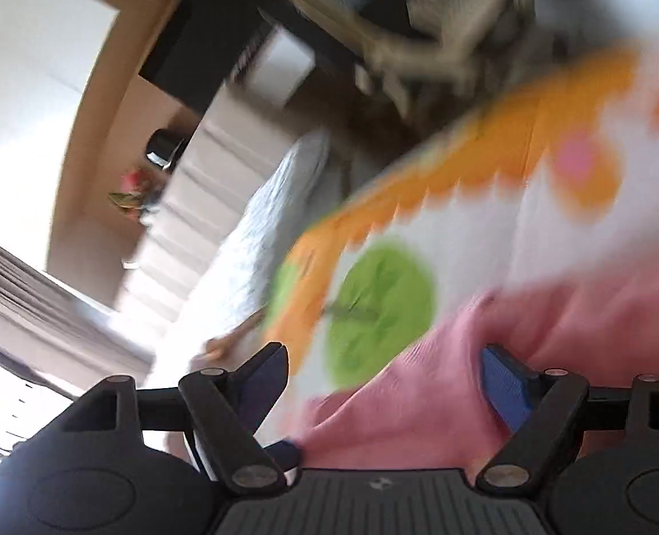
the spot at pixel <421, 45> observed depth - 33 inches
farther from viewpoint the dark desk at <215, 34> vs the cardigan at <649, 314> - the dark desk
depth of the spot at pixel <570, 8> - 38 inches
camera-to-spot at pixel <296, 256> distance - 25 inches
